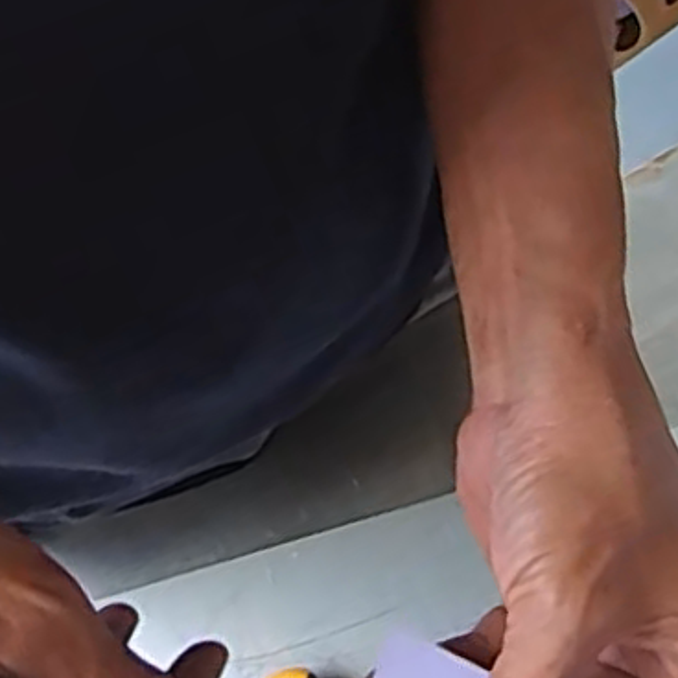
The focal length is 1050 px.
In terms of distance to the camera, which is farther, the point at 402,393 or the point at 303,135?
the point at 402,393

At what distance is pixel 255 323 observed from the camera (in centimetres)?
33.2

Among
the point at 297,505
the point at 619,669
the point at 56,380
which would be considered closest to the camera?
the point at 619,669

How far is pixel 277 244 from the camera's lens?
31.4 centimetres

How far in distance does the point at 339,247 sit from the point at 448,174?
1.62 inches

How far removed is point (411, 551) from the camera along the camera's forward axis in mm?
465

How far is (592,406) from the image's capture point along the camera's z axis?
10.11 inches

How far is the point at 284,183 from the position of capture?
0.997ft

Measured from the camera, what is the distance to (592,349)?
0.26 m

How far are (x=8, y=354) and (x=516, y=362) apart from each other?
134 millimetres

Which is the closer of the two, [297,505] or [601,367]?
[601,367]

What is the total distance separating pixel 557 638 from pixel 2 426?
171mm

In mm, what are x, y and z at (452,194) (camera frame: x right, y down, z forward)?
(34, -44, 315)

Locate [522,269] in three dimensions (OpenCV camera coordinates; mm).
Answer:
(50, -19, 282)

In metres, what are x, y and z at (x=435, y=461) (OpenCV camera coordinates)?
(0.044, 0.056, 0.476)

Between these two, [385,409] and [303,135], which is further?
[385,409]

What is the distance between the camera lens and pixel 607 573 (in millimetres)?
242

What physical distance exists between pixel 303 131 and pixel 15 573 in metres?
0.14

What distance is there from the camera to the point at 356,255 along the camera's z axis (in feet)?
1.11

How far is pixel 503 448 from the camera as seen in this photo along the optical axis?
0.879 ft

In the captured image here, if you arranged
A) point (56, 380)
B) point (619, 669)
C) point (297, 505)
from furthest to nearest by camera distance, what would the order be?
point (297, 505) > point (56, 380) > point (619, 669)

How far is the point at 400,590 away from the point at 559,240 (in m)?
0.23

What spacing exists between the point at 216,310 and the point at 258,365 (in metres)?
0.04
